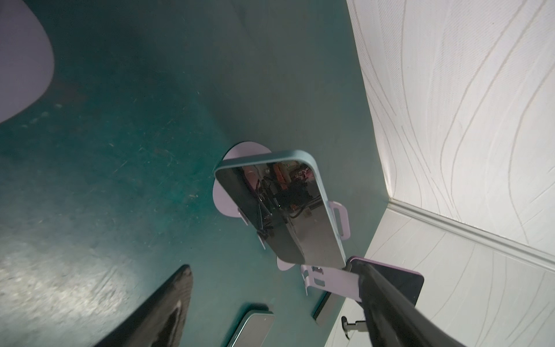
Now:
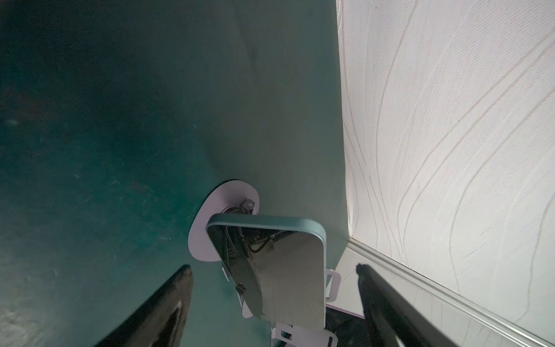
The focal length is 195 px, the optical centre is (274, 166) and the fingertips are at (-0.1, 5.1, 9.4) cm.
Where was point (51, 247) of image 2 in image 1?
[106, 202]
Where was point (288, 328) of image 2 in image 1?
[319, 275]
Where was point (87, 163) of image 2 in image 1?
[117, 134]
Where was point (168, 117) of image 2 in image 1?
[173, 88]
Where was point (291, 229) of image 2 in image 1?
[282, 159]
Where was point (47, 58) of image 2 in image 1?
[68, 50]
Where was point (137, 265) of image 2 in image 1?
[174, 218]
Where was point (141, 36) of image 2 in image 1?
[135, 17]
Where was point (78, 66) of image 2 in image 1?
[92, 53]
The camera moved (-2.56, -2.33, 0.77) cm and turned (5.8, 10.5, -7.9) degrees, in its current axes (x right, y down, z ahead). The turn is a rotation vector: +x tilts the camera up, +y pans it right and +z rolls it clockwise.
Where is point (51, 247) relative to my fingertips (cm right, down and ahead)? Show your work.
In image 1: (106, 202)
Lens distortion: small
With the camera's turn undone = (106, 202) rotated by (-5.8, -10.5, 7.9) degrees = (20, 201)
Shift in y = 201 − 247 = -46 px
Pixels from centre = 201 − 166 = 35 px
Depth = (focal length × move down − pixels from centre × move ahead) ÷ shift = (195 × (-2.33) − 35 × 0.77) ÷ (-46) = (-454.35 − 26.95) ÷ (-46) = -481.3 ÷ (-46) = 10.5 cm
Right of the camera ≈ -12.0 cm
Down from the camera ≈ 4.1 cm
From the fingertips = (right, down, depth) − fingertips = (-12.0, 4.1, 10.5) − (-0.1, 5.1, 9.4) = (-11.9, -1.0, 1.1) cm
Between the fingers? no
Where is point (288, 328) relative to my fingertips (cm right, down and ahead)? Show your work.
In image 1: (319, 275)
Lens distortion: small, but non-square pixels can throw off triangulation
Estimated depth ≈ 25.1 cm
Right of the camera ≈ 1.8 cm
Down from the camera ≈ 19.5 cm
From the fingertips = (right, down, depth) − fingertips = (1.8, 19.5, 25.1) − (-0.1, 5.1, 9.4) = (1.9, 14.4, 15.7) cm
Between the fingers? no
